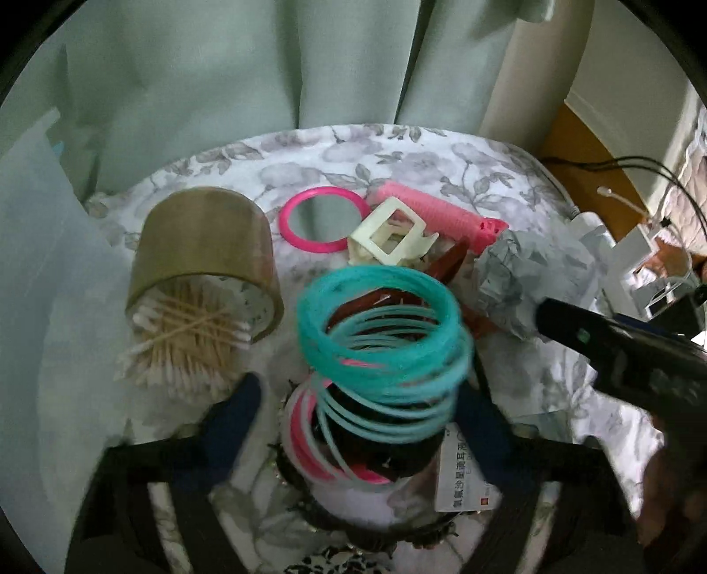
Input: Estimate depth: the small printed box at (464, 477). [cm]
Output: 9.7 centimetres
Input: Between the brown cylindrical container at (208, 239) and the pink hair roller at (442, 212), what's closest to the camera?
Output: the brown cylindrical container
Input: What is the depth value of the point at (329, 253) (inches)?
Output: 7.4 inches
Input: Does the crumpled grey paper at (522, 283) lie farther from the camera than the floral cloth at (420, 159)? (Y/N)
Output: N
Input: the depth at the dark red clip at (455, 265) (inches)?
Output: 6.2 inches
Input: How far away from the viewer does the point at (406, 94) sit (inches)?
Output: 8.9 inches
